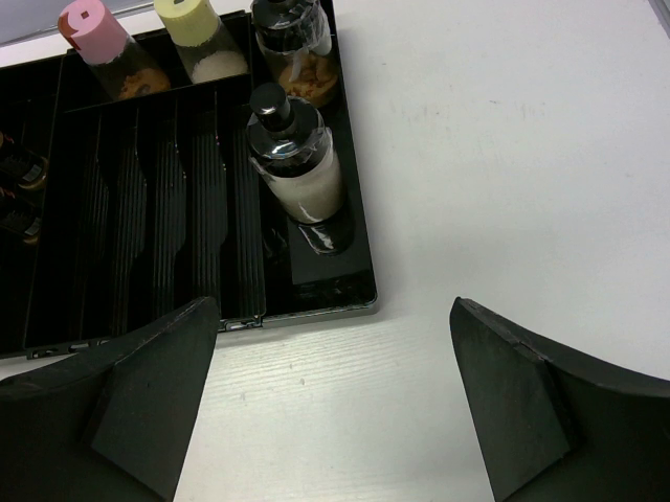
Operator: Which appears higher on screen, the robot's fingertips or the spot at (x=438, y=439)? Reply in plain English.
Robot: The robot's fingertips are higher in the camera image.
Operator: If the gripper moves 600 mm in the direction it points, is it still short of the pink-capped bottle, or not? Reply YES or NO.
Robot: NO
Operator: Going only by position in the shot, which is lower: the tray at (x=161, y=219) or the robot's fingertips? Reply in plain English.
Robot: The robot's fingertips are lower in the shot.
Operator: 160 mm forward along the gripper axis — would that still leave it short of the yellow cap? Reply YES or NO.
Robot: YES
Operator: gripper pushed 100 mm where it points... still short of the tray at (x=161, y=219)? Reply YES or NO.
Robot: YES
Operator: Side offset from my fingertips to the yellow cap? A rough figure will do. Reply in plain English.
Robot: Close to 126 mm to the left.
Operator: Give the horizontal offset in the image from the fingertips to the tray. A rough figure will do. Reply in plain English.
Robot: 169 mm to the left to line up with the tray.
